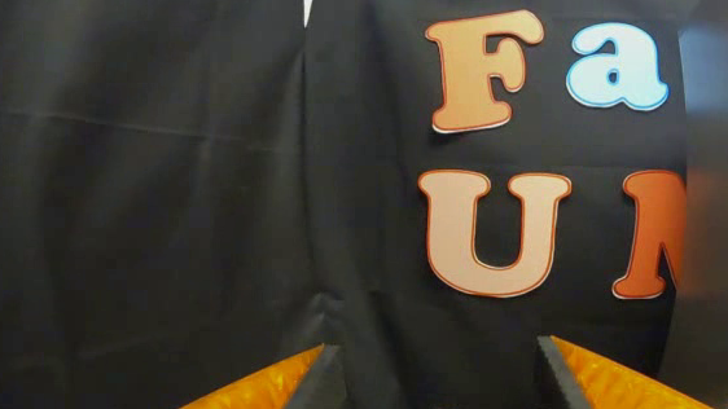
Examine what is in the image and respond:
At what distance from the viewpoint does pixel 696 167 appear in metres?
0.528

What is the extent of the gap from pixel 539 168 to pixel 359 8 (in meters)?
0.691

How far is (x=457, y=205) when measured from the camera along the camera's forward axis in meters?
0.922

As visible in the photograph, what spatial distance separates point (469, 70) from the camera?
903 millimetres

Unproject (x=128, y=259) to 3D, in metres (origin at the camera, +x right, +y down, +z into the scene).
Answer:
(-0.368, 0.105, 0.568)

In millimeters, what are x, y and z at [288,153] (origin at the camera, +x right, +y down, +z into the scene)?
(-183, -134, 972)

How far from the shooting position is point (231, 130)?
79.8cm

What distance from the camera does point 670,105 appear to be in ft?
2.257

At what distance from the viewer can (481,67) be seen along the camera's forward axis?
89.1 centimetres

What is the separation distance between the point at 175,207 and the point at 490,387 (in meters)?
0.848

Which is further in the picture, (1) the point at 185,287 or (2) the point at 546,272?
(2) the point at 546,272

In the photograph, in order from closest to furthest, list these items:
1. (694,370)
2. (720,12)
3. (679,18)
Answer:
(720,12) < (694,370) < (679,18)

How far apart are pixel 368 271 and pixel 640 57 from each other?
886mm

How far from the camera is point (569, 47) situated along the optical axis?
2.625 feet

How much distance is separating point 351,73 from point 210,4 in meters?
0.437

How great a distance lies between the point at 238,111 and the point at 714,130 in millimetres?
875

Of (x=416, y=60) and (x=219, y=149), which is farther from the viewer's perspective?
(x=416, y=60)

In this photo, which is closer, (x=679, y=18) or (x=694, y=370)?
(x=694, y=370)

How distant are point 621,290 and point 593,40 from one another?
2.131 feet

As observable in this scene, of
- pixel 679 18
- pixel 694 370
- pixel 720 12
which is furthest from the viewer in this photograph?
pixel 679 18

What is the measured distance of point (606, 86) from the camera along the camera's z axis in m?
0.760

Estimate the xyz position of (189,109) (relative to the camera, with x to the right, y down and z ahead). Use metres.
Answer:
(-0.323, -0.184, 0.690)

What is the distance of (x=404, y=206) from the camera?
1002 mm
